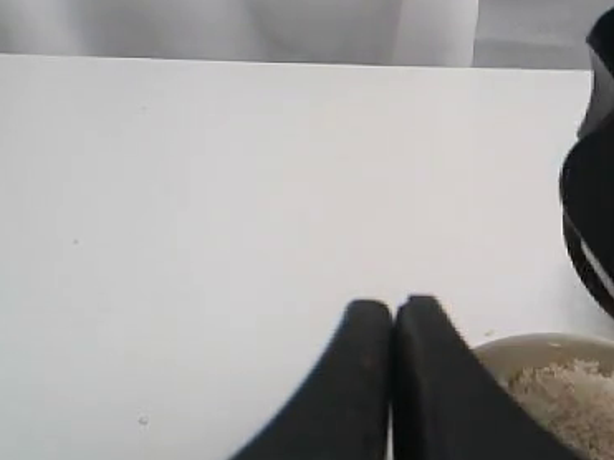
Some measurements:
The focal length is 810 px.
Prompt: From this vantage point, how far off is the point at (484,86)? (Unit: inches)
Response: 23.9 inches, roughly.

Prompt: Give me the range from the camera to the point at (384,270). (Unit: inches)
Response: About 17.2 inches from the camera.

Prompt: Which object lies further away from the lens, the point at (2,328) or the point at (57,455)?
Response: The farther one is the point at (2,328).

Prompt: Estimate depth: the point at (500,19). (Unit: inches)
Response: It's 26.7 inches away.

